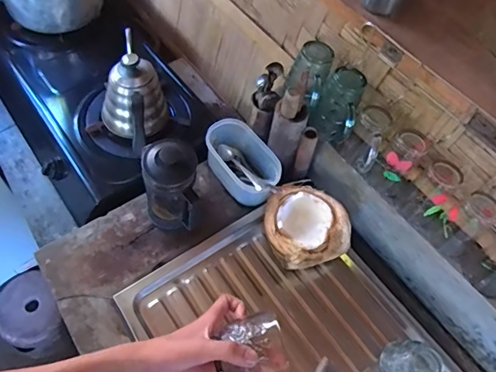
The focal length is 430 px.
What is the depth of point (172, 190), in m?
0.706
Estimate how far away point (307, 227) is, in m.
0.701
